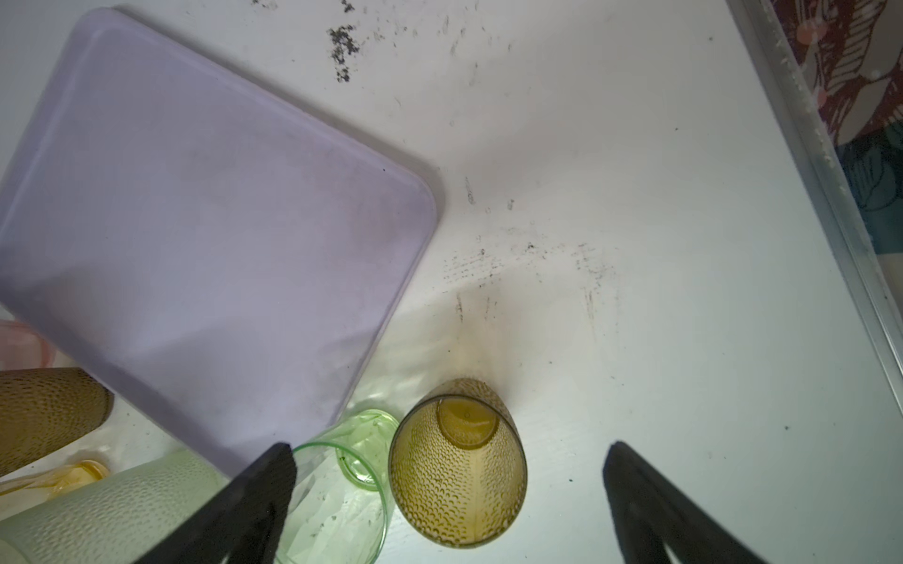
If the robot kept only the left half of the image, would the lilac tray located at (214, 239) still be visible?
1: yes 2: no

1

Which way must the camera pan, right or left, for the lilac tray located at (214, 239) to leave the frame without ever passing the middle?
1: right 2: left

1

